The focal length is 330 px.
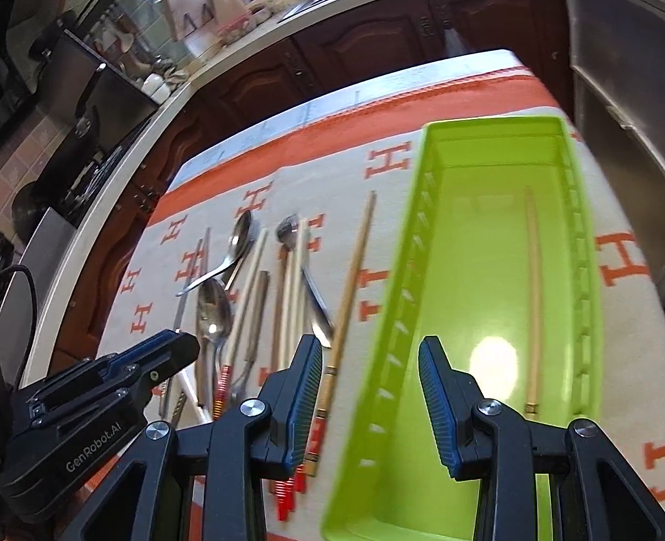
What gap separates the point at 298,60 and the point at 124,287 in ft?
2.362

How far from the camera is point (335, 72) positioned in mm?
794

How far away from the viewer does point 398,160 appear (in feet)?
1.014

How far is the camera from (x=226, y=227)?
1.287 feet

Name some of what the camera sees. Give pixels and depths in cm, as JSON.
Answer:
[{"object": "loose chopstick", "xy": [354, 274], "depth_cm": 25.8}, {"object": "green tray", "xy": [407, 285], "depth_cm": 20.0}]

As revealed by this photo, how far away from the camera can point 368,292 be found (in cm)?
24.3

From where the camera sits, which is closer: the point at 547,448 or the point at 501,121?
the point at 547,448

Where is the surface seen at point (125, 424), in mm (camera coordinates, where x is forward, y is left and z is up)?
(99, 83, -60)

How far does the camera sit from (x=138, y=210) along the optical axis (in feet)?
2.184

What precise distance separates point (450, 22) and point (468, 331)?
2.715ft

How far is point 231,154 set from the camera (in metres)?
0.523

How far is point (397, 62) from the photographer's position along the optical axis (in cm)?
74.8

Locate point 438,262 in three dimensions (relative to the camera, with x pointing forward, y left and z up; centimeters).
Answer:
(22.5, -7.6, 0.5)

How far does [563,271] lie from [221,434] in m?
0.210

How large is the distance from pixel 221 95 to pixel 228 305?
33.72 inches

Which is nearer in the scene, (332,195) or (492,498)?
(492,498)

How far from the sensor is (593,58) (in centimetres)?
45.7
